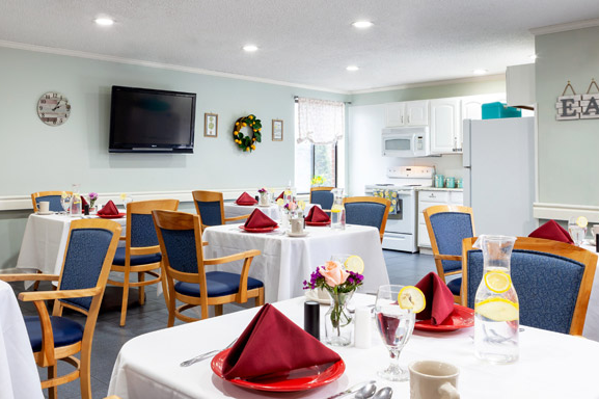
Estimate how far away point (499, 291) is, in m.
1.200
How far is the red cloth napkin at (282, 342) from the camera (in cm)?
108.4
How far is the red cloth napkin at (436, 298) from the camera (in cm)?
144.4
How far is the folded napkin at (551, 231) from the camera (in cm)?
263.7
